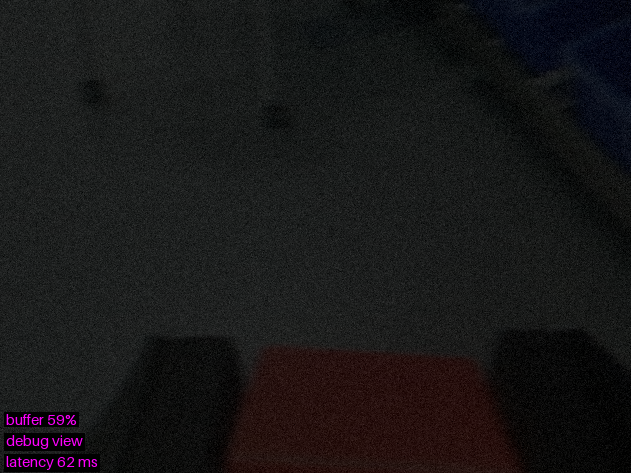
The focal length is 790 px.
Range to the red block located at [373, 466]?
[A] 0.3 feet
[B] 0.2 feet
[A]
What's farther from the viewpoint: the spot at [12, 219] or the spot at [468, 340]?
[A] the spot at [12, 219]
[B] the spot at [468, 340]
[A]
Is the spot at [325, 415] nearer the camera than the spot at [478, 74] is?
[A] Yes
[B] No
[A]
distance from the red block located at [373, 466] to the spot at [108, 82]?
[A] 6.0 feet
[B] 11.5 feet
[A]
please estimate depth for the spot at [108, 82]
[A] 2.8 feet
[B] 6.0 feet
[B]
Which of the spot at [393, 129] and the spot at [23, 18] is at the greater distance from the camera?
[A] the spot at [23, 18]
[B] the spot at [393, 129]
[A]
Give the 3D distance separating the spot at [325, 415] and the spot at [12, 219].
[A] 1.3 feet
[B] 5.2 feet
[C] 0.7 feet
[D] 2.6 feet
[B]
